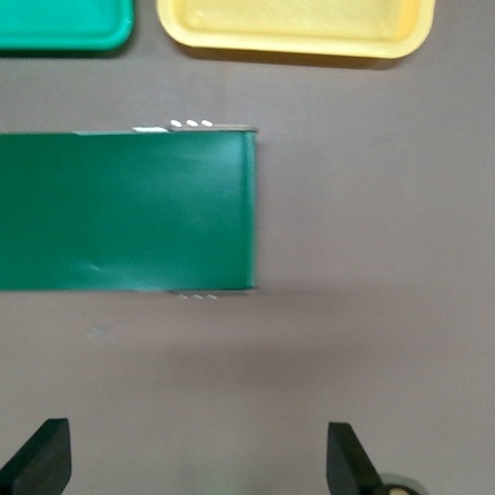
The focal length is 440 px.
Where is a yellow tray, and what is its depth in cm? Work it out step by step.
Position in the image: (385, 28)
Endpoints: (165, 28), (429, 28)
Span in pixels = 429 - 165 = 264 px
True span ≈ 25.6 cm
Depth = focal length × true span / span in pixels = 440 × 25.6 / 264 = 42.7 cm
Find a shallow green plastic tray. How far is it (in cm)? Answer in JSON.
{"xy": [74, 25], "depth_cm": 44.3}
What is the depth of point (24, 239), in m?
0.419
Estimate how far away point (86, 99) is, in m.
0.461
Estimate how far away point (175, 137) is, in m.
0.403
